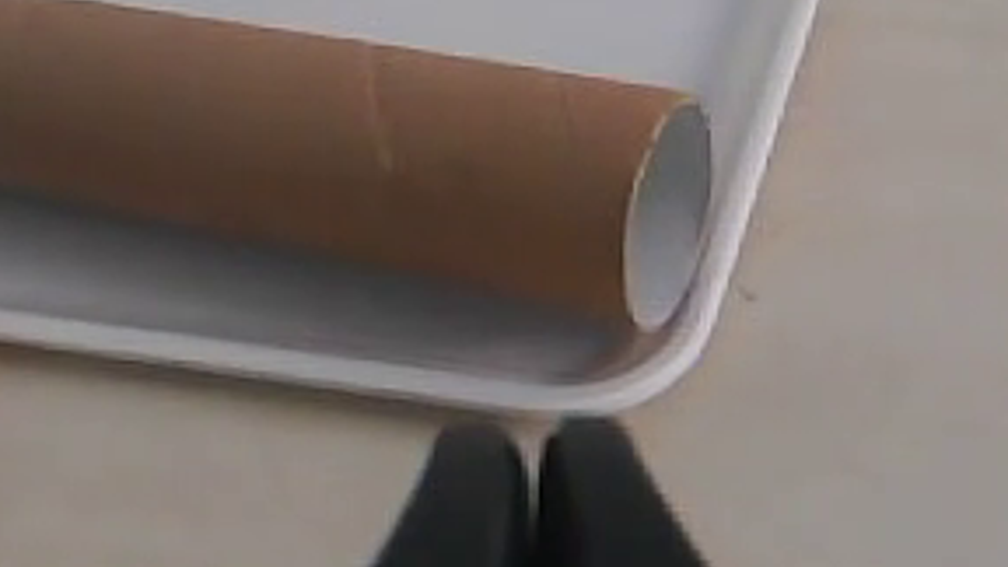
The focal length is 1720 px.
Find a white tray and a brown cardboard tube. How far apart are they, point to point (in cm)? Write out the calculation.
White tray: at (677, 1), depth: about 49.5 cm
Brown cardboard tube: at (530, 183), depth: about 35.6 cm
Difference across the image: about 6.1 cm
Depth difference = 49.5 - 35.6 = 13.9 cm
Total distance = sqrt(difference across the image^2 + depth difference^2) = sqrt(6.1^2 + 13.9^2) = 15.2 cm
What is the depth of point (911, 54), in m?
0.465
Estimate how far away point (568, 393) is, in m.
0.364
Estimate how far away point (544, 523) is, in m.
0.100
